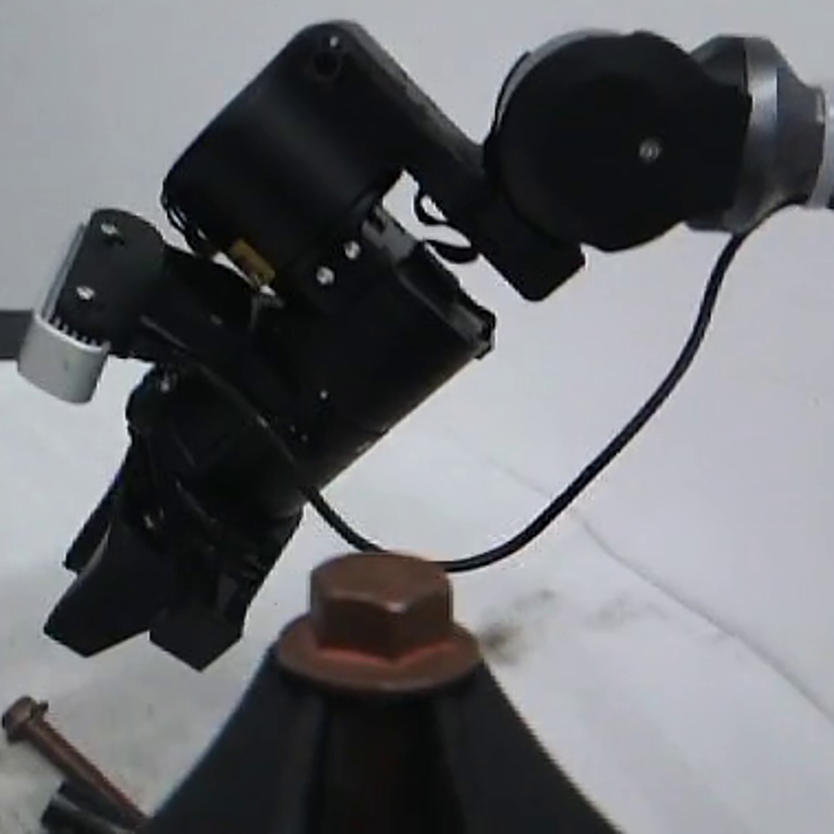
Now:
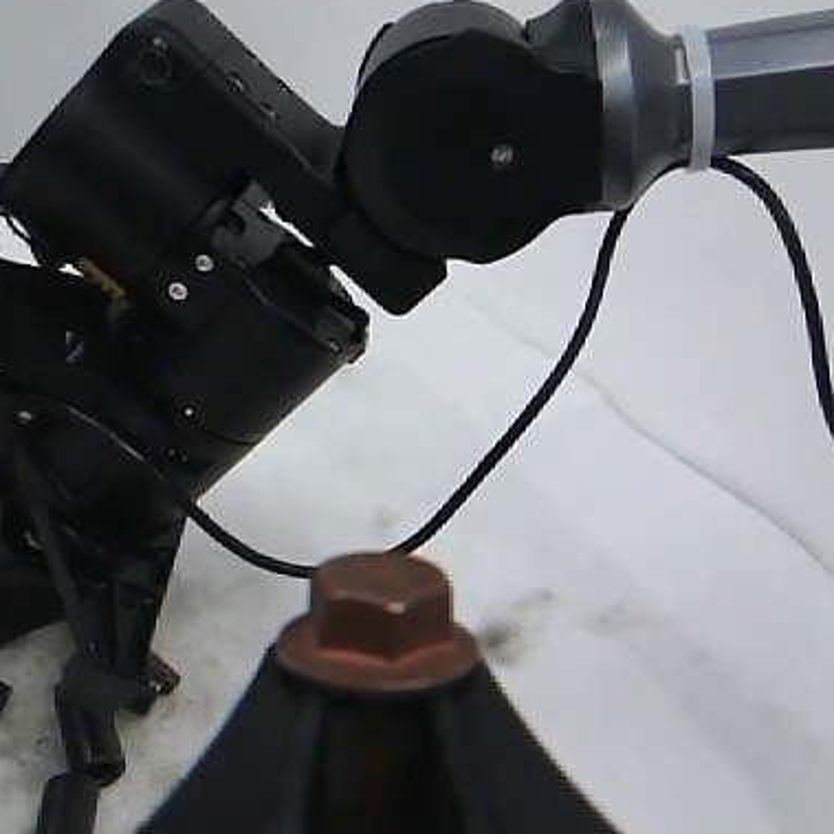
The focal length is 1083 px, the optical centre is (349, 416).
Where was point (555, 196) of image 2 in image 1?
moved
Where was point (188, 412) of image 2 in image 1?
moved
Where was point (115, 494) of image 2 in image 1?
moved
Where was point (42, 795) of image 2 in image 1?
out of view
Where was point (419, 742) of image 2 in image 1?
on the gripper
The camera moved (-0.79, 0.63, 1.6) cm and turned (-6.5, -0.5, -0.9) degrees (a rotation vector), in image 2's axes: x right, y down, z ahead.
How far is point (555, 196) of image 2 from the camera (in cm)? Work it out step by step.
In image 1: it moved, so can't triangulate
Depth ≈ 29.6 cm
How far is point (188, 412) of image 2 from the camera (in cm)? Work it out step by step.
In image 1: it moved, so can't triangulate
Depth ≈ 31.5 cm
